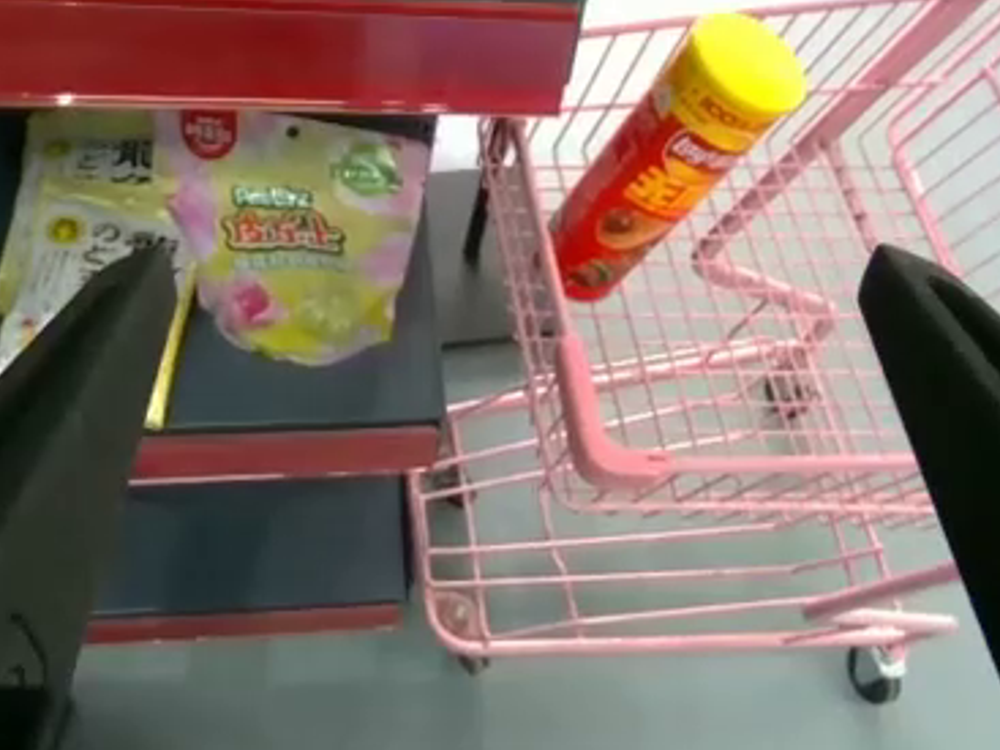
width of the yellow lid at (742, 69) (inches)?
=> Roughly 2.6 in
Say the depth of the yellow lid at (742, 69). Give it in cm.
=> Roughly 46.4 cm
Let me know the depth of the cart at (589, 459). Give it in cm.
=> Roughly 45.2 cm
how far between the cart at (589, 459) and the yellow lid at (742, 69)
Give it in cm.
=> Roughly 21.6 cm
